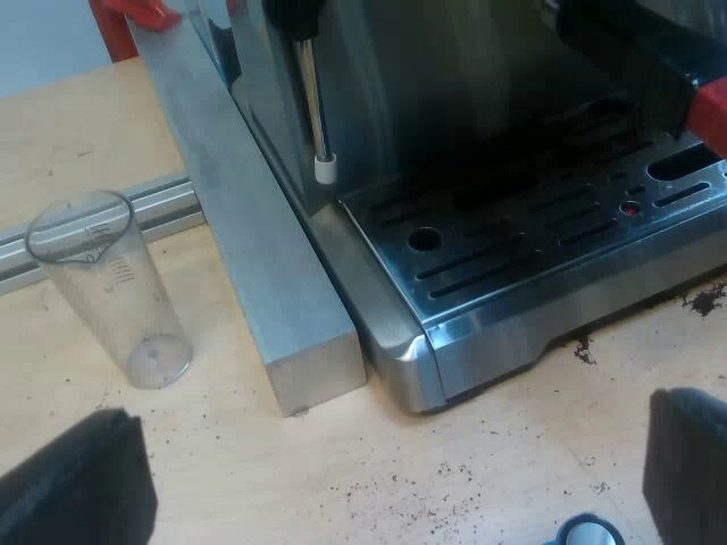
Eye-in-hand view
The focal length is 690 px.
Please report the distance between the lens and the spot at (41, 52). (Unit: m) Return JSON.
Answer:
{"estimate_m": 0.678}
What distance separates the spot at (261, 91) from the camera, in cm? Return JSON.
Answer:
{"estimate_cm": 42.3}
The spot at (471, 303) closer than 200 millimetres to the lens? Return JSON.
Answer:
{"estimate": false}
